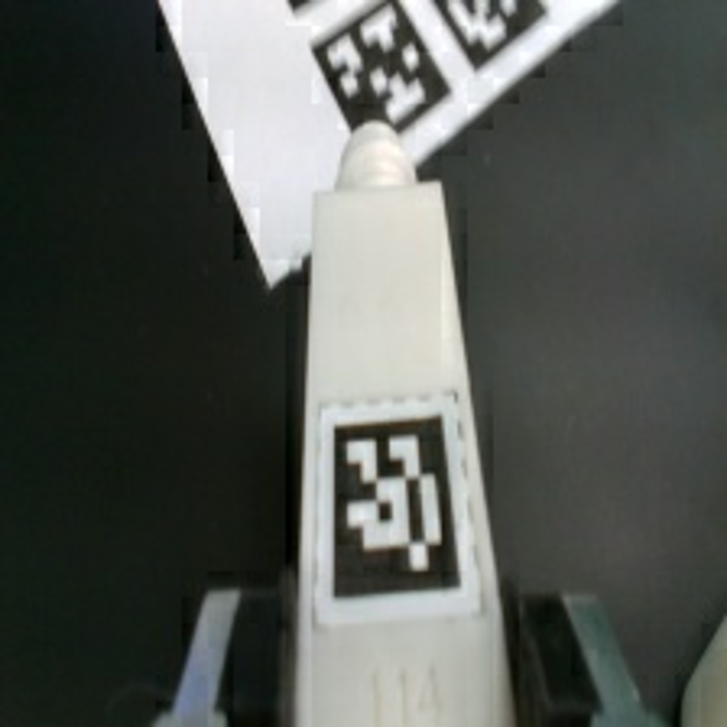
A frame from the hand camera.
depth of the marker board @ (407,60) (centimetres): 23.8
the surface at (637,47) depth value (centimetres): 24.7
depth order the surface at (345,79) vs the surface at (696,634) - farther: surface at (345,79)
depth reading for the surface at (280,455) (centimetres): 17.5
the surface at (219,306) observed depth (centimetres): 19.2
